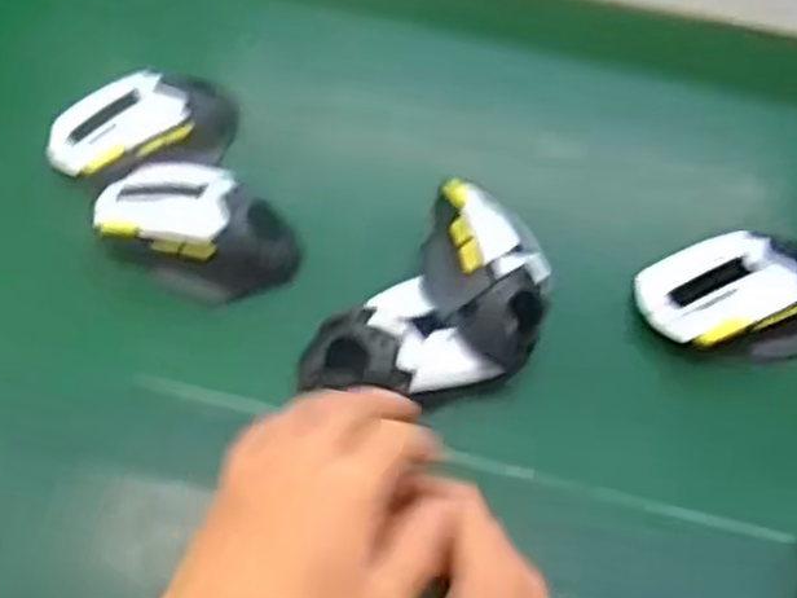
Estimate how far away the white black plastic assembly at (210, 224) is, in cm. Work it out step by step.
Endpoints: (108, 184), (292, 278)
True size ≈ 12.1 cm
Size in the image = √((292 - 108)² + (278 - 184)²) = 207 px
Focal length ≈ 970 px
Depth = focal length · true size / size in the image = 970 · 12.1 / 207 = 56.7 cm
